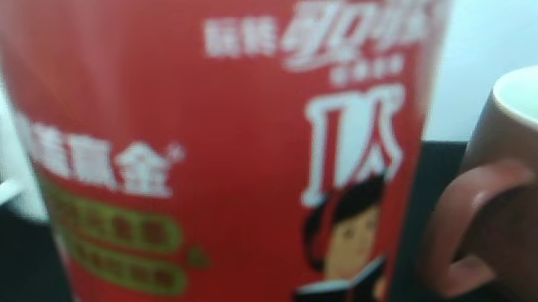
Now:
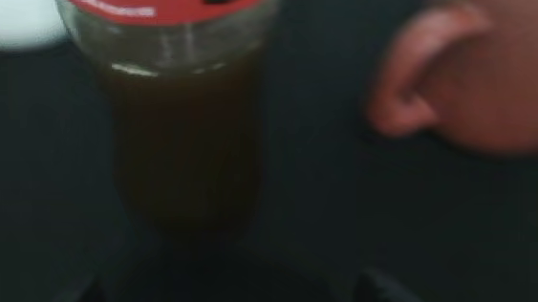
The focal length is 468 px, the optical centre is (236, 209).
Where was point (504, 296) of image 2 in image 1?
out of view
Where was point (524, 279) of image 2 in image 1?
out of view
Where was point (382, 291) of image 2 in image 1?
on the gripper
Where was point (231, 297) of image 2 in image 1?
out of view
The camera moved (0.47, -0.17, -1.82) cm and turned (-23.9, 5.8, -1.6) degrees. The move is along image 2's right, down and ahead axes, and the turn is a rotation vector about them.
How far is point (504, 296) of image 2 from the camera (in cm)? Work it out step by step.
Match in image 1: out of view, so can't triangulate
Depth by eye ≈ 18.1 cm
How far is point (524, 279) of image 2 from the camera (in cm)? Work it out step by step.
Match in image 1: out of view, so can't triangulate
Depth by eye ≈ 18.4 cm
